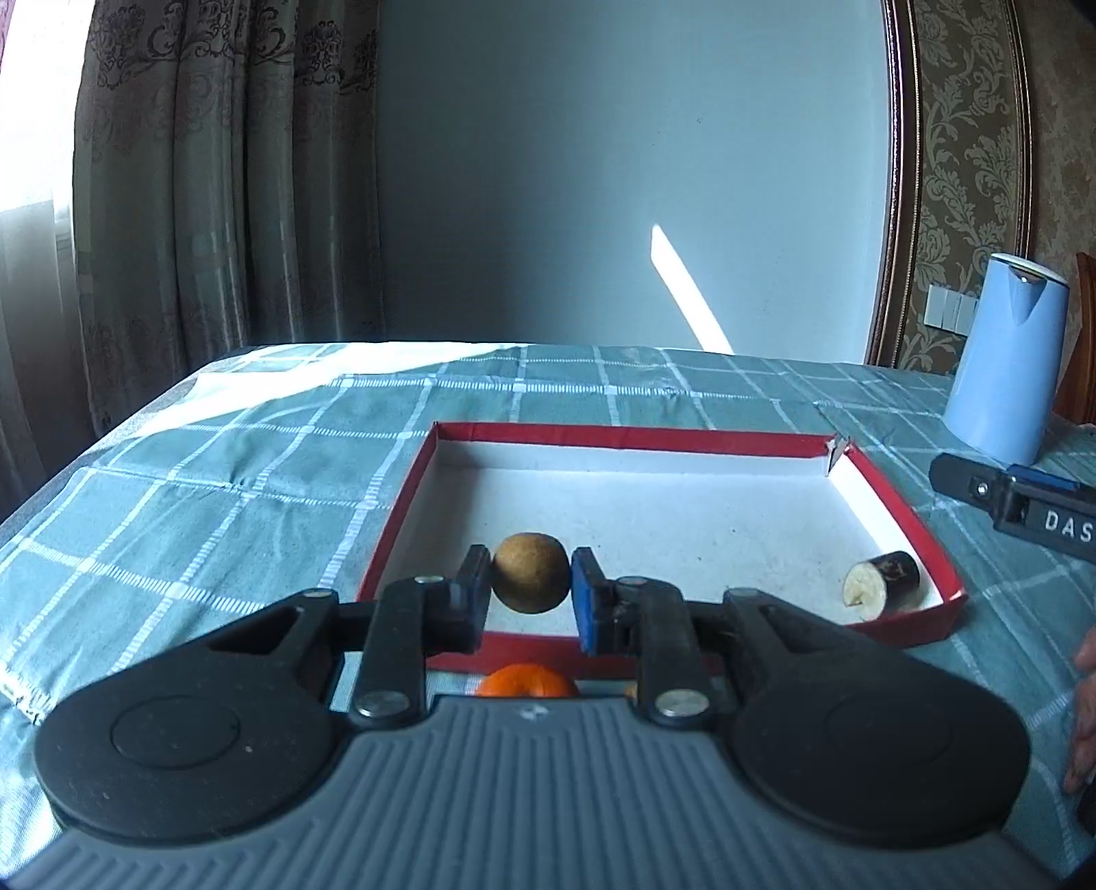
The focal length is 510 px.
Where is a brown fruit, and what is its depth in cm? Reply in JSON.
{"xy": [531, 569], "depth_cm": 13.4}
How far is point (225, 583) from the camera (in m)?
0.246
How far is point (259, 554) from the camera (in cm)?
27.2
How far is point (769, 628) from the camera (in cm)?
7.9
